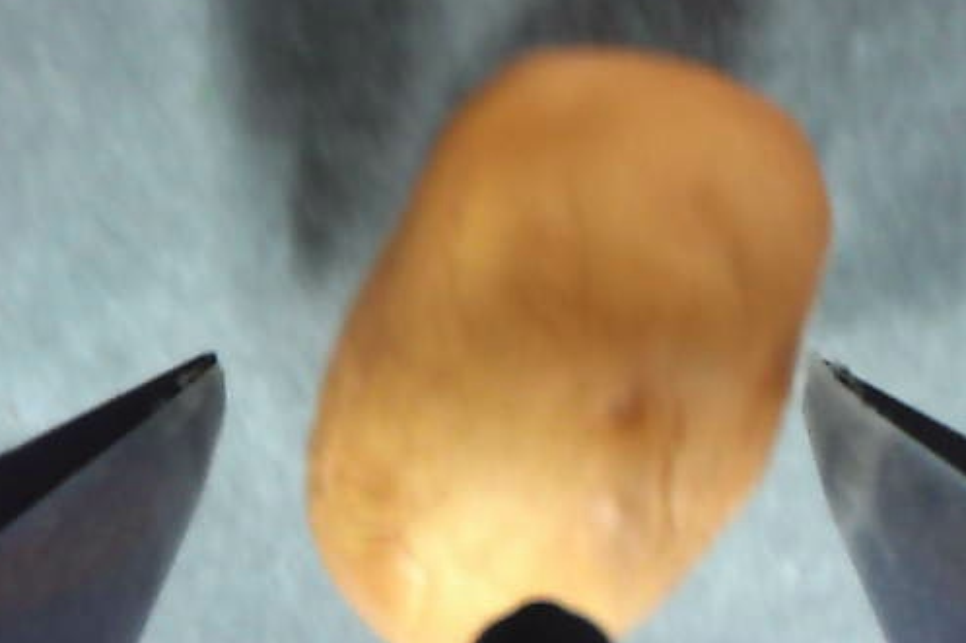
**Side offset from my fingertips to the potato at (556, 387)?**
0.3 cm right to line up with the potato at (556, 387).

